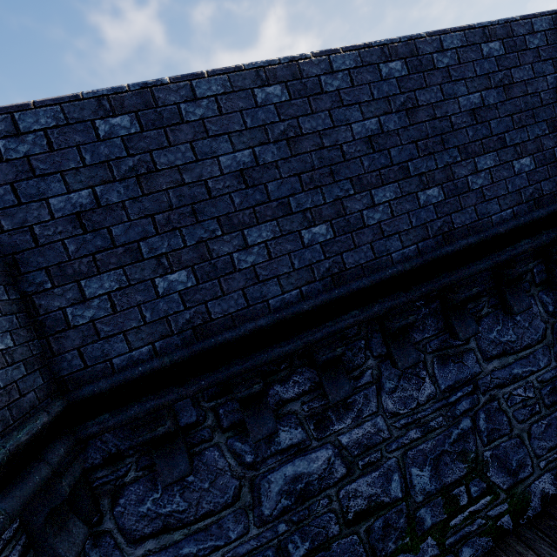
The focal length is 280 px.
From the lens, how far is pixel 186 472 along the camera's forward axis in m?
2.93

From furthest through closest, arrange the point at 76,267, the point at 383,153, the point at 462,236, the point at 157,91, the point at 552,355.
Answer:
the point at 552,355, the point at 462,236, the point at 383,153, the point at 157,91, the point at 76,267

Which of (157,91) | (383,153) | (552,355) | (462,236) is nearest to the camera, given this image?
(157,91)

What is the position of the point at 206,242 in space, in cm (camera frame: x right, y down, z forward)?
(-70, -35, 270)

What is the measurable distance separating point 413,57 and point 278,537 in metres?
5.91

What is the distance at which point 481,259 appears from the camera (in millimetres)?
3576

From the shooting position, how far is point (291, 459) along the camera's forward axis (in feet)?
11.1

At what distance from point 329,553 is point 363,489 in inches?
33.8

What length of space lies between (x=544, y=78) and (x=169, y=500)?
6991 mm

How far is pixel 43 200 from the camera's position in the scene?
7.85 ft

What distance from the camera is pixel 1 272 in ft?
7.33

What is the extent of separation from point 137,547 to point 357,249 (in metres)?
4.02

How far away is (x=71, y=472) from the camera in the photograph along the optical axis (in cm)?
241

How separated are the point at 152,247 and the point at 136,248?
0.14m

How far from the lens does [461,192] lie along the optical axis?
133 inches

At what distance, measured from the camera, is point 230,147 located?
2.75m

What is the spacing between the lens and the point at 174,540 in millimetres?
3090

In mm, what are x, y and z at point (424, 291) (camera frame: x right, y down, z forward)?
(1741, 151, 3326)

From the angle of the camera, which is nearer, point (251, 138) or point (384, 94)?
point (251, 138)

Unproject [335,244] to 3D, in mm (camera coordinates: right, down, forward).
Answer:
(615, -361, 3004)

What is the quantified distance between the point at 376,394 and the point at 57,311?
144 inches

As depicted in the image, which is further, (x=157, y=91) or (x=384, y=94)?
(x=384, y=94)

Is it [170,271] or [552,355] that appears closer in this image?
[170,271]
